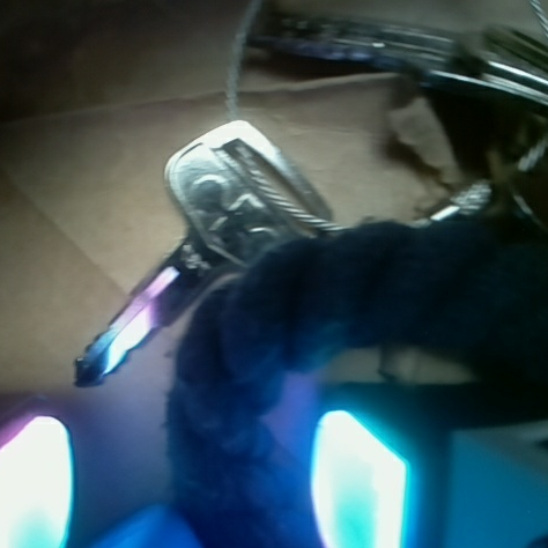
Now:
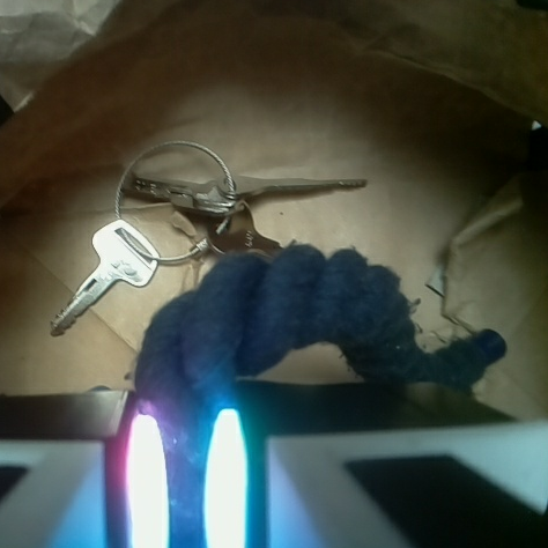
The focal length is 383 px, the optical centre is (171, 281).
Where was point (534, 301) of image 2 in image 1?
out of view
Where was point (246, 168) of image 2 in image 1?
out of view
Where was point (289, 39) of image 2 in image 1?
out of view
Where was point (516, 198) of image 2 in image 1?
out of view
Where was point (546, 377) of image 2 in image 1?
out of view
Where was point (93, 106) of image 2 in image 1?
out of view
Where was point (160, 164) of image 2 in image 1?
out of view
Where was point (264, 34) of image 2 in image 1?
out of view
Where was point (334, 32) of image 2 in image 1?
out of view
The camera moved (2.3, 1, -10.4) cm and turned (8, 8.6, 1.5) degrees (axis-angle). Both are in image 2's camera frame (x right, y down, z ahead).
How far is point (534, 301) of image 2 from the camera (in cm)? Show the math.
In image 1: out of view, so can't triangulate
Depth by eye: about 13.6 cm
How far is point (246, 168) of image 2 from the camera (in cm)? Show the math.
In image 1: out of view, so can't triangulate
Depth by eye: about 15.7 cm
